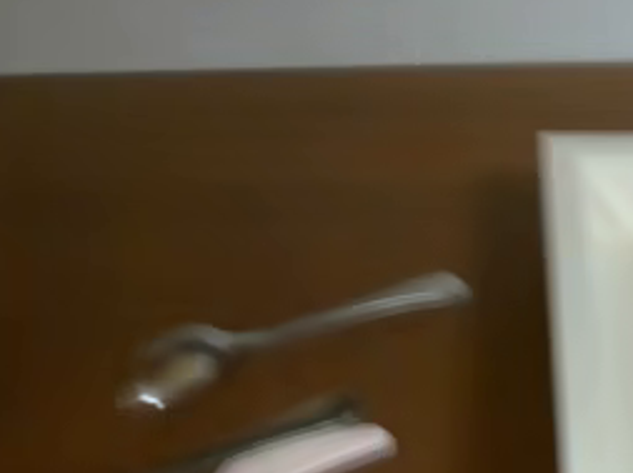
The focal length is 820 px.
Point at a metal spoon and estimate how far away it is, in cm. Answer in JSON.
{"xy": [188, 354], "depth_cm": 40.2}
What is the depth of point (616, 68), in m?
0.597
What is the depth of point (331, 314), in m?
0.423
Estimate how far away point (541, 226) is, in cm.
46.5
